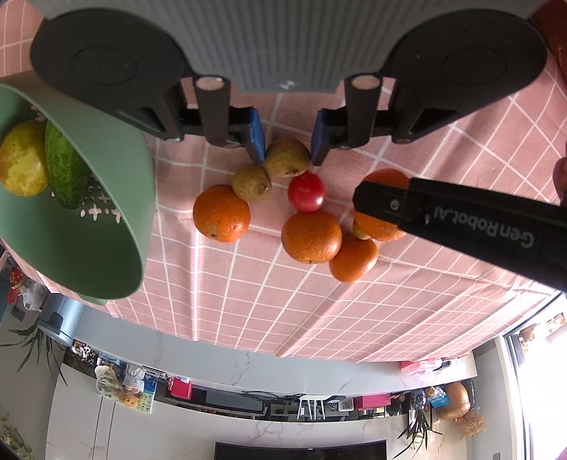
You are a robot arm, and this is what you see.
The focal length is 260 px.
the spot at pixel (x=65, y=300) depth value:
101 cm.
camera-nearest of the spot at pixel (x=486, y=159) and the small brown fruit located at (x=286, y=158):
The small brown fruit located at (x=286, y=158).
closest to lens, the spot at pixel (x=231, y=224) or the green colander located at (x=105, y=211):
The spot at pixel (x=231, y=224).
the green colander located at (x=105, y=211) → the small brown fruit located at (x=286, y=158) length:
19 cm.
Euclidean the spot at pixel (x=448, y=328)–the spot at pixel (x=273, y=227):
41 cm.
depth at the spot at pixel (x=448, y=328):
40 cm.
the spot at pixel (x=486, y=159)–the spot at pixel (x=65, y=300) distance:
167 cm.
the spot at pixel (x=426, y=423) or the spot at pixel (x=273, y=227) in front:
The spot at pixel (x=273, y=227).
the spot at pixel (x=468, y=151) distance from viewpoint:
16 cm.
